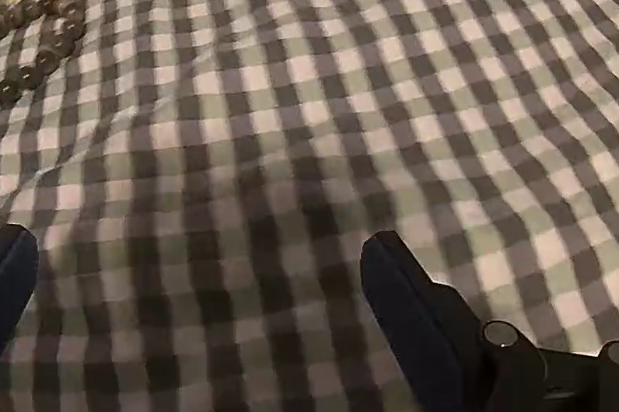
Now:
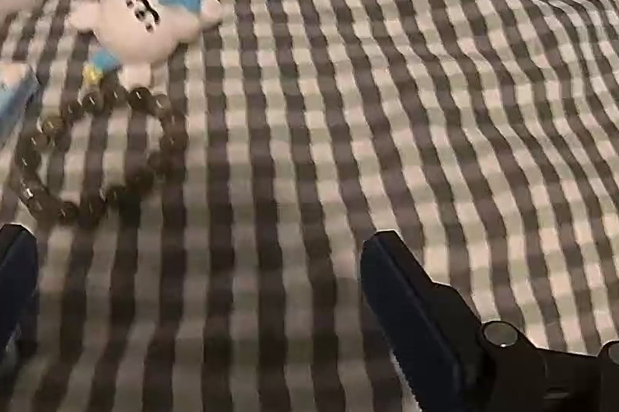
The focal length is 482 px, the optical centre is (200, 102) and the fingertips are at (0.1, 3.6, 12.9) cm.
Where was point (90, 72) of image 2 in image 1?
out of view
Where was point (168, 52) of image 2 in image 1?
out of view
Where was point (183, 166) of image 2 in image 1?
[82, 46]
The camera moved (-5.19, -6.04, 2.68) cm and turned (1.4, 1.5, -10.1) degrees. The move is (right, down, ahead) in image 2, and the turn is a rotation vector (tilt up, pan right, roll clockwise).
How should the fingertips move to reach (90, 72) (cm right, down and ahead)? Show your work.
Same point in image 1: out of view, so can't triangulate
Depth by eye ≈ 23.5 cm
Right of the camera = (x - centre x) × depth / focal length = (90 - 200) × 23.5 / 482 = -5.4 cm
Down from the camera = (y - centre y) × depth / focal length = (72 - 102) × 23.5 / 482 = -1.5 cm
Offset = (right, down, depth) - fingertips = (-5.4, -1.5, 23.5) - (0.1, 3.6, 12.9) = (-5.5, -5.1, 10.6) cm
If I closed now, would that point be between the fingertips? no
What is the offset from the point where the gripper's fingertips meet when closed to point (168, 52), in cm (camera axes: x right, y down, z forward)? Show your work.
Same point in image 1: out of view, so can't triangulate
Depth by eye ≈ 23.7 cm
Right of the camera = (x - centre x) × depth / focal length = (168 - 200) × 23.7 / 482 = -1.6 cm
Down from the camera = (y - centre y) × depth / focal length = (52 - 102) × 23.7 / 482 = -2.5 cm
Offset = (right, down, depth) - fingertips = (-1.6, -2.5, 23.7) - (0.1, 3.6, 12.9) = (-1.7, -6.1, 10.8) cm
If I closed now, would that point be between the fingertips? no
